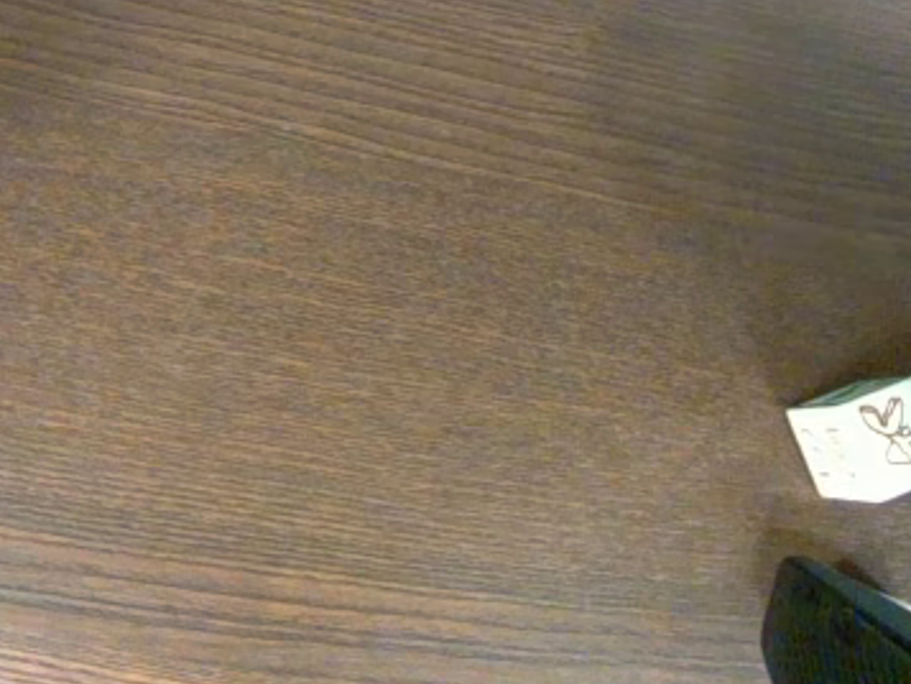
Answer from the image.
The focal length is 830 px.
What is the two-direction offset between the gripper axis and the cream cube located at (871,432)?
Go 15.0 centimeters right and 6.6 centimeters down.
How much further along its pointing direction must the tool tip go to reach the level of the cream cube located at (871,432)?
Approximately 13.3 centimeters.
